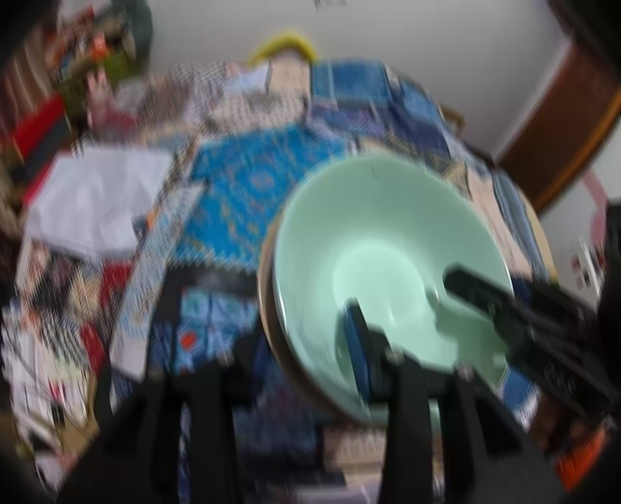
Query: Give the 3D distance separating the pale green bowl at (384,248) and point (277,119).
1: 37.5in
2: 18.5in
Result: 2: 18.5in
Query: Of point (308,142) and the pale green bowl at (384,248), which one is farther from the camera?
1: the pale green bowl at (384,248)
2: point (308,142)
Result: 2: point (308,142)
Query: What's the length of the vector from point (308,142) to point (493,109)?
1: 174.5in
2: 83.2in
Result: 2: 83.2in
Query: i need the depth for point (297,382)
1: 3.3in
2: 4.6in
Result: 1: 3.3in
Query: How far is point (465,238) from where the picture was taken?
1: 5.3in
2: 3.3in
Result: 1: 5.3in
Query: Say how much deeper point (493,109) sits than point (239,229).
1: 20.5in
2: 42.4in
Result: 2: 42.4in
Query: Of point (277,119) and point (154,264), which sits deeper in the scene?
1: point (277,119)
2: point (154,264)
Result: 1: point (277,119)
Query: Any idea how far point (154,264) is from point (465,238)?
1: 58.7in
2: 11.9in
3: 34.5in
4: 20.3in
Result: 2: 11.9in
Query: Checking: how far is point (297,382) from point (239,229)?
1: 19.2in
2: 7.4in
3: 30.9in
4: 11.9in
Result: 2: 7.4in
